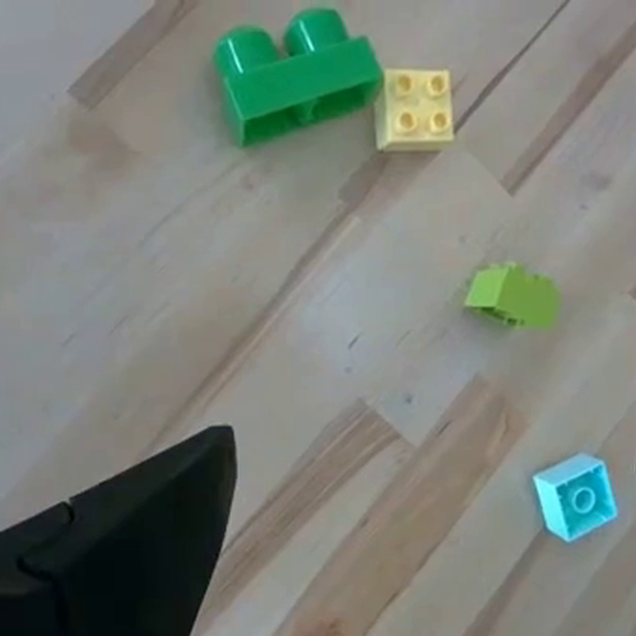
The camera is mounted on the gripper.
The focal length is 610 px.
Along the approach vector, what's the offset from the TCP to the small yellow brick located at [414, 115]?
about 19.0 centimeters
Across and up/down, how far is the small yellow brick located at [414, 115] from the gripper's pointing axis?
0.1 centimeters to the right; 5.9 centimeters up
